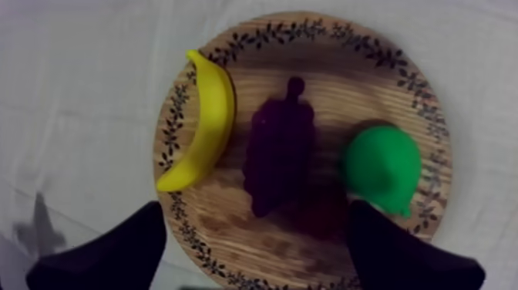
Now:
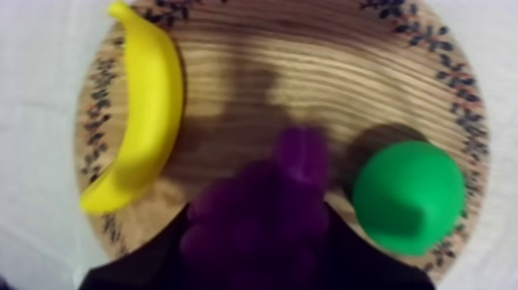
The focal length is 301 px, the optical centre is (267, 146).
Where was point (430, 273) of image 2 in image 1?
[420, 234]
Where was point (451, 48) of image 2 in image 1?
[406, 64]
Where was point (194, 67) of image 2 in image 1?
[241, 90]
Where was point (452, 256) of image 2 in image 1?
[435, 219]
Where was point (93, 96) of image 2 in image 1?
[171, 110]
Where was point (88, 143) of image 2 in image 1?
[166, 143]
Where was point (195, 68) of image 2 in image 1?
[242, 91]
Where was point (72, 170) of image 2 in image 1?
[151, 165]
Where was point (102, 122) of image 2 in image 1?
[177, 128]
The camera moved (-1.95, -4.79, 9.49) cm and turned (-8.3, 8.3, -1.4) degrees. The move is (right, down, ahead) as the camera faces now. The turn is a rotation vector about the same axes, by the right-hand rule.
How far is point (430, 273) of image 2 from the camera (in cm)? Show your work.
Match in image 1: (420, 234)
Lens distortion: too large to triangulate
Depth by eye ≈ 19.0 cm
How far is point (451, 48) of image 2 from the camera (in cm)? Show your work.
Match in image 1: (406, 64)
Lens distortion: too large to triangulate
Depth by eye ≈ 15.2 cm
